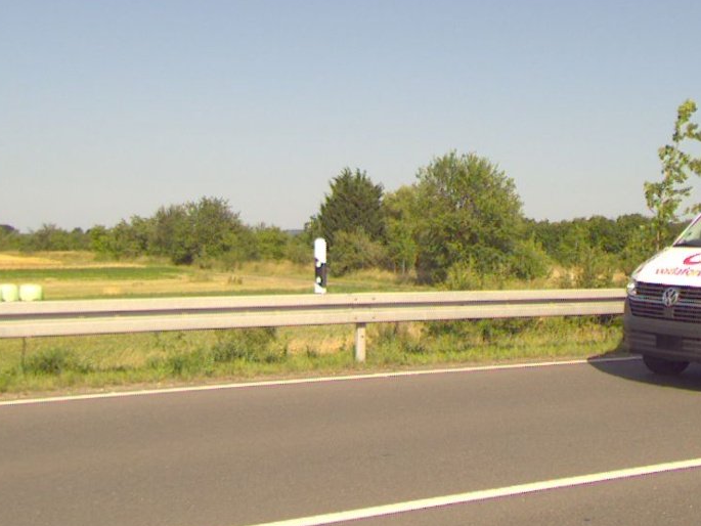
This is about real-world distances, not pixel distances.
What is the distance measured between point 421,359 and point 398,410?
9.30 ft

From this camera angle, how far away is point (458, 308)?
11.4 m

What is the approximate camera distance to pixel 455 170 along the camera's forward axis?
7481cm

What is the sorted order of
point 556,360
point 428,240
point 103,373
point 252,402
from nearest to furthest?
point 252,402
point 103,373
point 556,360
point 428,240

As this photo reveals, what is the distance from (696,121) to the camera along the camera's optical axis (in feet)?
64.5

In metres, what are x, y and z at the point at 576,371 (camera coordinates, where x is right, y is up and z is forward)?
(2.29, -1.05, 10.18)

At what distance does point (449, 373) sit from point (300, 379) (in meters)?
1.47

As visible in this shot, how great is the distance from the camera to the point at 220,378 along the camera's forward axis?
9290 millimetres

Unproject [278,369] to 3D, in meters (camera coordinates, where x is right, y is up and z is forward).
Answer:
(-0.69, -0.99, 9.83)

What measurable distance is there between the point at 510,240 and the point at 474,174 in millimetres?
5791

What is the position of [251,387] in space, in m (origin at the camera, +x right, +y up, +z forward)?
(-0.87, -1.05, 8.90)

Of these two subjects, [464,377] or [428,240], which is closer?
[464,377]

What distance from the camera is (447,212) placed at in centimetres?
7461

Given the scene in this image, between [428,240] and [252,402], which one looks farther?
[428,240]

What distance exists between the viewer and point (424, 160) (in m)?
76.9

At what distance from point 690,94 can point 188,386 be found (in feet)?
49.9

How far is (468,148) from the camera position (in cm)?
7637

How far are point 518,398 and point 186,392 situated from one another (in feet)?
8.99

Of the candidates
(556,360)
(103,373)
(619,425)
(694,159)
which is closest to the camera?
(619,425)

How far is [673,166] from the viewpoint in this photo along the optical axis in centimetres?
1917

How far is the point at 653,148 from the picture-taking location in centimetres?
1962

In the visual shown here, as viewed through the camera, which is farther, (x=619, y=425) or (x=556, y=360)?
(x=556, y=360)

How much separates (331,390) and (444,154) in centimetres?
6854
